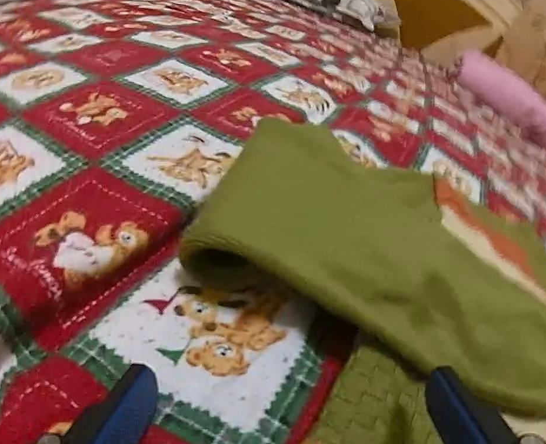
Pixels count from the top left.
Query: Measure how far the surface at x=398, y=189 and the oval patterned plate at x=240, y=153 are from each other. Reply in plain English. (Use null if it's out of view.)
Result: null
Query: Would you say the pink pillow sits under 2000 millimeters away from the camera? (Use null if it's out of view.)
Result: yes
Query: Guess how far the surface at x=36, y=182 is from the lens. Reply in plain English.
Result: Looks like 159 millimeters.
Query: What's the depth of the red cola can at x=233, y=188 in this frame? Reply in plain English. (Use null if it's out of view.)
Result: null
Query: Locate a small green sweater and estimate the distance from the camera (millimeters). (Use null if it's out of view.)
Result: x=358, y=247, 146 millimeters
